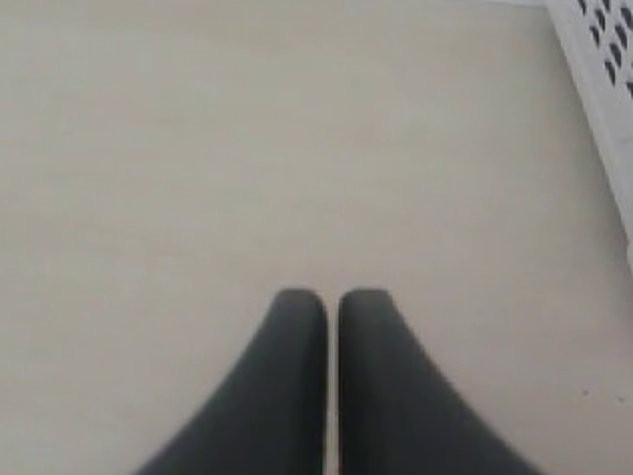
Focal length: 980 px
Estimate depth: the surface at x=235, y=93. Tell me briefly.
The camera is 54 centimeters from the surface at x=235, y=93.
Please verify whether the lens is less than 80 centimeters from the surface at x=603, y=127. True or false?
True.
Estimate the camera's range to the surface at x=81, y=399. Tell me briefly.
Maybe 36 centimeters.
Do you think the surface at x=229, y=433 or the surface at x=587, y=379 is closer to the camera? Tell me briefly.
The surface at x=229, y=433 is nearer.
